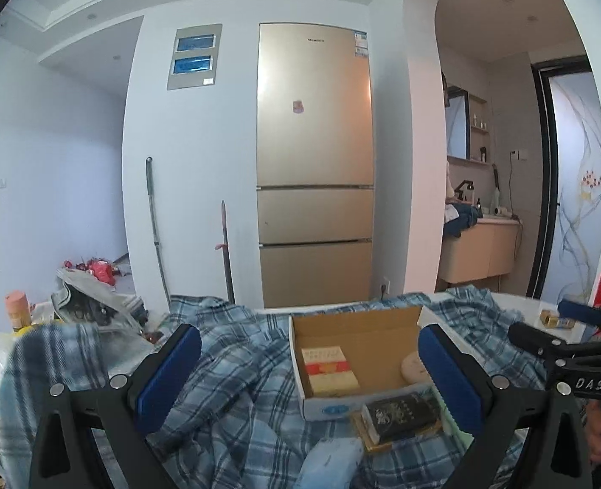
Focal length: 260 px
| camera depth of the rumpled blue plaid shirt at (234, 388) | 26.1 cm |
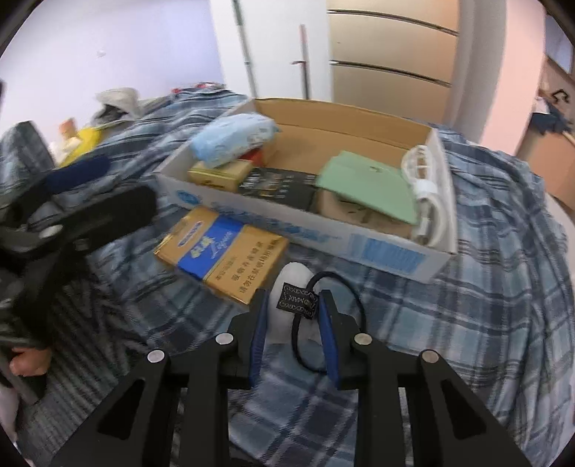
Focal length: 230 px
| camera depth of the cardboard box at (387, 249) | 12.8 cm |
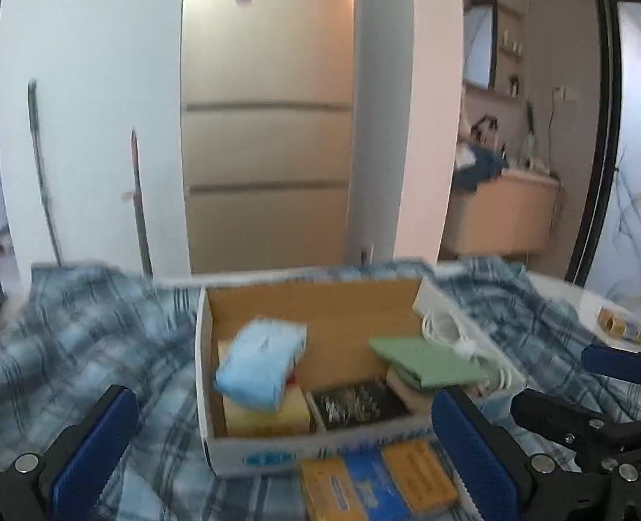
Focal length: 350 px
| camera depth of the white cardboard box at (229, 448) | 17.0 cm |
